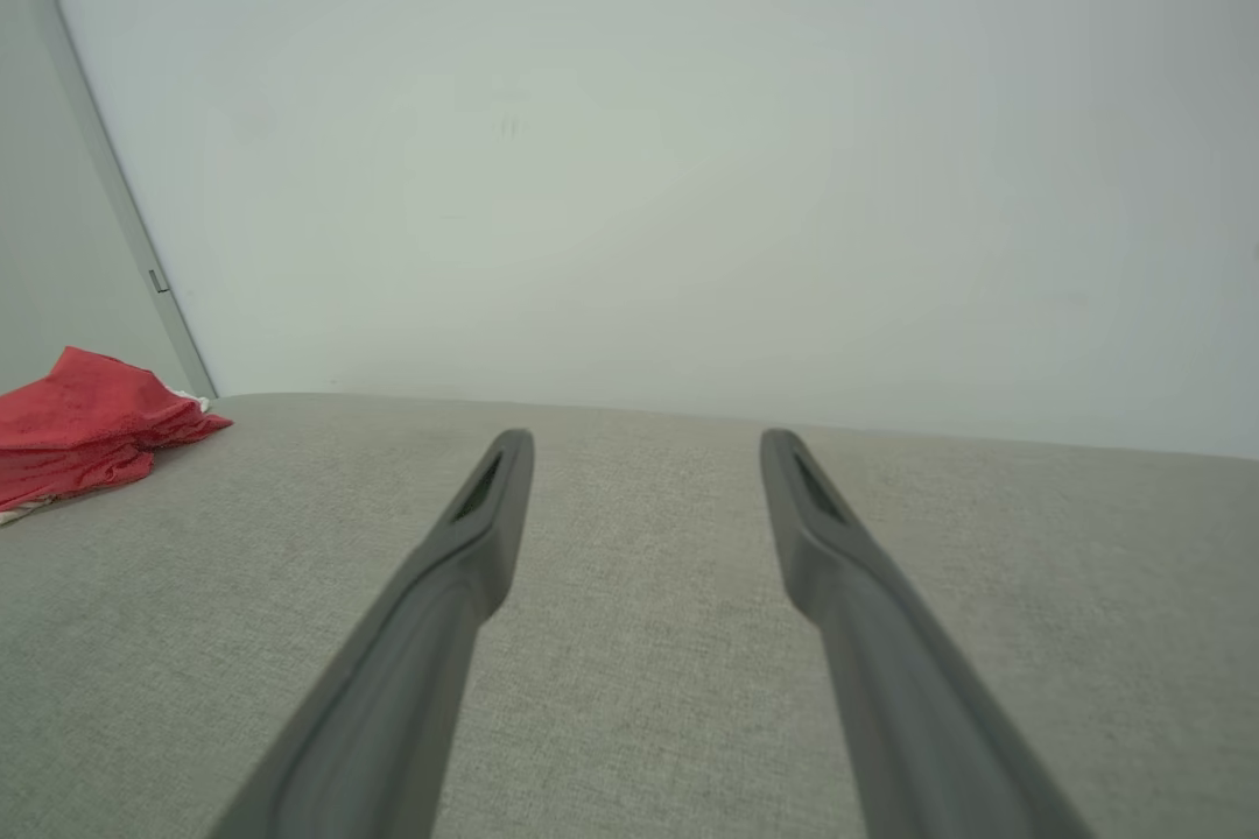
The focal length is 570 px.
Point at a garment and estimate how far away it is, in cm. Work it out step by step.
Location: (58, 436)
Opposite edges: (23, 386), (87, 492)
Size in pixels = sqrt((87 - 23)^2 + (492 - 386)^2) = 124 px
Real size ≈ 9.2 cm
Distance from the camera = focal length * real size / size in pixels = 570 * 9.2 / 124 = 42.3 cm
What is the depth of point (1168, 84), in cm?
43.5
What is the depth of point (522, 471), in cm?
10.2
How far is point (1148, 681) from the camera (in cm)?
22.7
